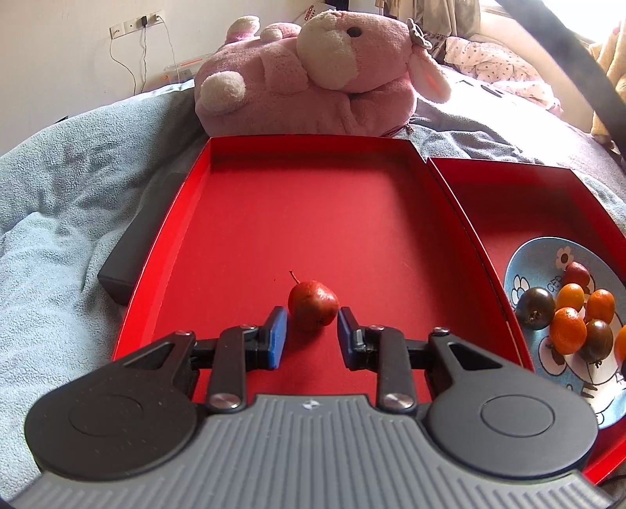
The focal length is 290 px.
Give me the direct distance from the small red fruit @ (313, 304) to the plate @ (540, 262). A rough figure will do. ~25 cm
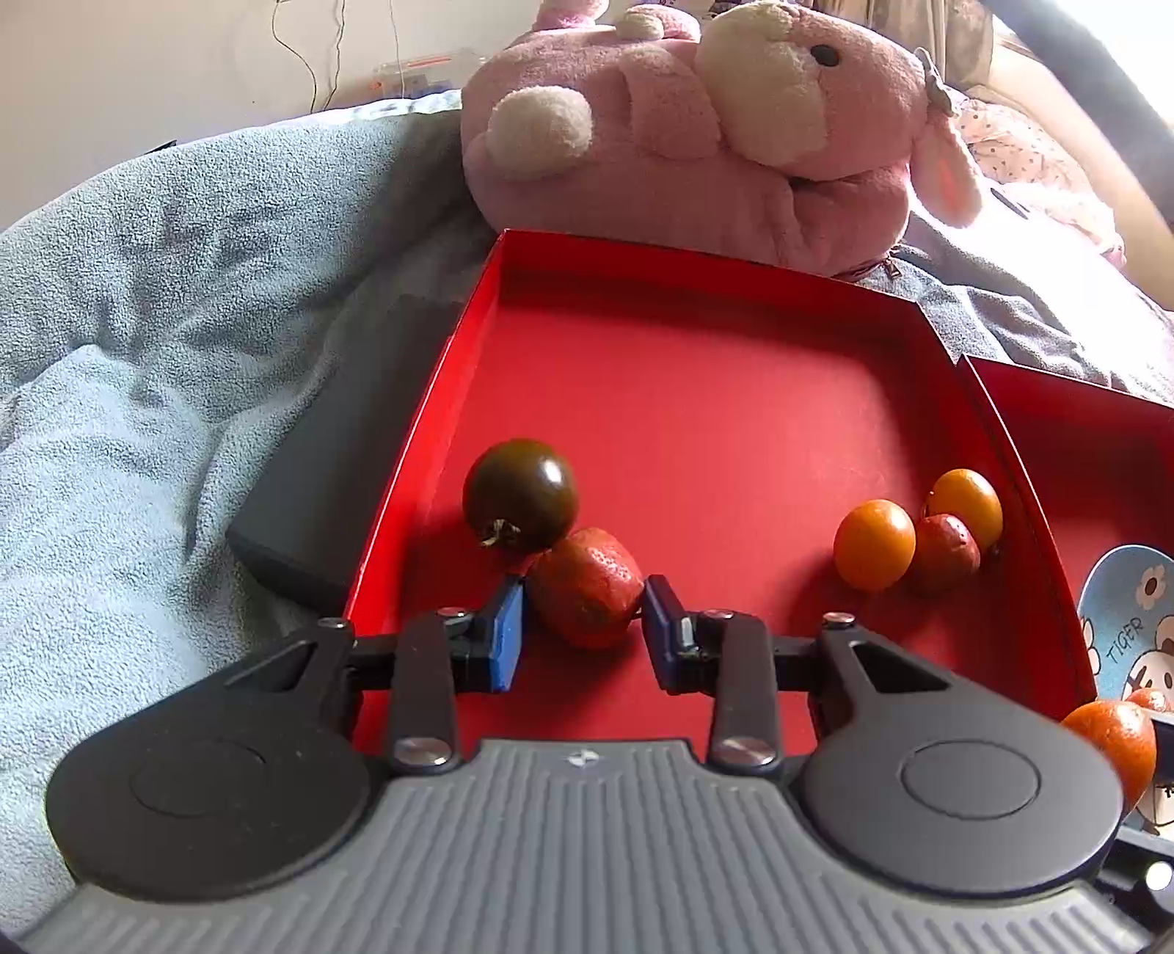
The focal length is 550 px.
Give me the direct distance from the light blue blanket @ (181, 303) to the red fruit @ (585, 588). A rough figure will do. ~30 cm
